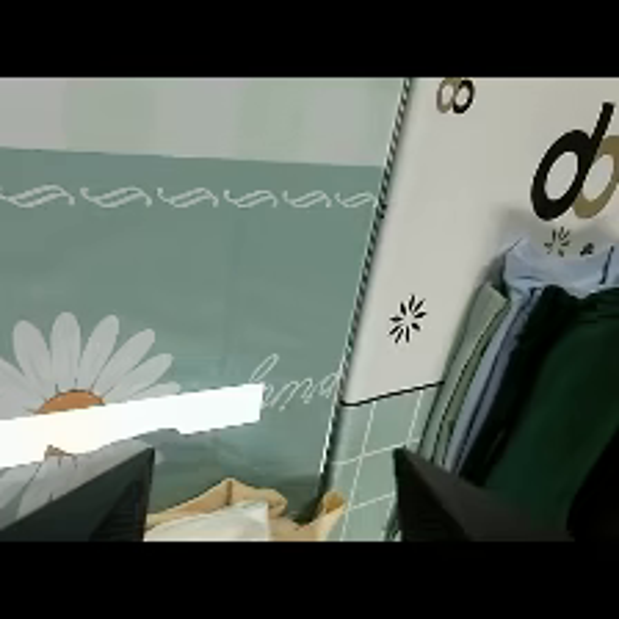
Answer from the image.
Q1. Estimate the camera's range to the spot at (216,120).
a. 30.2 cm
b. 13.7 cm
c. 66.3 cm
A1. a.

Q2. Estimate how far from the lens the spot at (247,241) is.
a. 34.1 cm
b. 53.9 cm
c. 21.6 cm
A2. a.

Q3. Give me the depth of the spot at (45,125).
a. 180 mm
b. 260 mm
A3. b.

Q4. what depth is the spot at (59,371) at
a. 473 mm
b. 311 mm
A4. b.

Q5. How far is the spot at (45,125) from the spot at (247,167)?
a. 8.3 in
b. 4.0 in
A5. b.

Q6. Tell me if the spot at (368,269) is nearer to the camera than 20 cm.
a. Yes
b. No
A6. b.

